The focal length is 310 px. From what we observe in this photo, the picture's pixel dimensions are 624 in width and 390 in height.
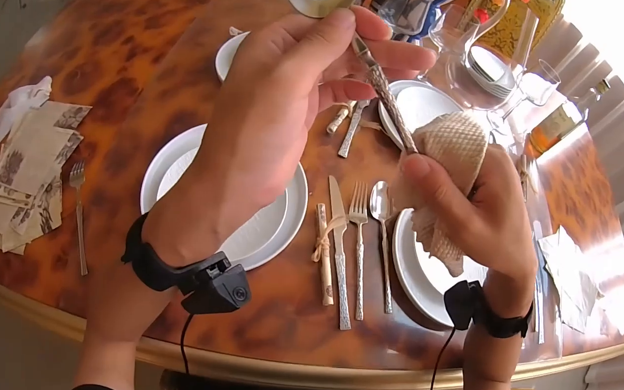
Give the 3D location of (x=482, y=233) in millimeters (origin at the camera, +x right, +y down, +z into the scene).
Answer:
(110, 22, 175)

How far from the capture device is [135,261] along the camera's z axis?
188mm

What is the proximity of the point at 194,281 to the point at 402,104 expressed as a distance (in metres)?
0.479

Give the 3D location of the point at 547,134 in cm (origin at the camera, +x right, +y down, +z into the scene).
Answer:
(60.6, -18.2, 61.9)

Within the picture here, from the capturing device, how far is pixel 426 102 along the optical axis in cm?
55.6

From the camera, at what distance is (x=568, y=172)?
679mm

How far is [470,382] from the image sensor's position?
32.0cm

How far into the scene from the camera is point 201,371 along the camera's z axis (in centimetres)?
32.9

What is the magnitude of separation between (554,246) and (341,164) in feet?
1.676

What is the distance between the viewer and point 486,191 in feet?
0.567

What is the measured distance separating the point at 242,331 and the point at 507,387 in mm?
355

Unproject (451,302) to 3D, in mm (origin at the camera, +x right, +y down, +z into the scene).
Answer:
(140, 104, 271)

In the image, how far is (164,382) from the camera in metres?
0.523

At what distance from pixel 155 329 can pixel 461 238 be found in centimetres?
36.0

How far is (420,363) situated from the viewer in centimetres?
37.2

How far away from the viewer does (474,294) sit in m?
0.267

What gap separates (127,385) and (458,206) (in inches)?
12.36
